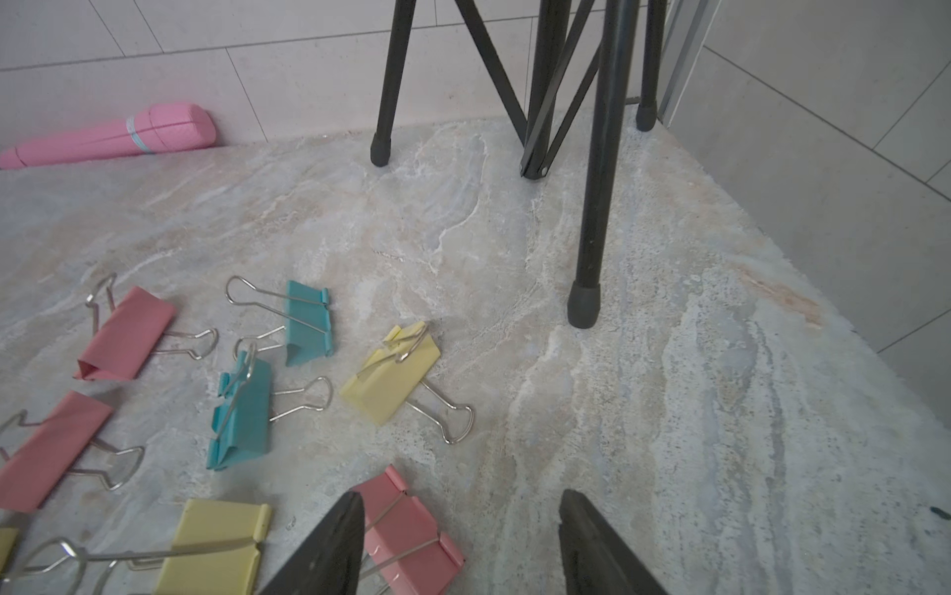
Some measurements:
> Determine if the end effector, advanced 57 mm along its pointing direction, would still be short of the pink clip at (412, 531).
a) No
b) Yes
a) No
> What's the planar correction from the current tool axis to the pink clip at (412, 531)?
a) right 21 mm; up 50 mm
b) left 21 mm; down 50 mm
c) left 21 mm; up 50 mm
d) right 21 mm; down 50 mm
b) left 21 mm; down 50 mm
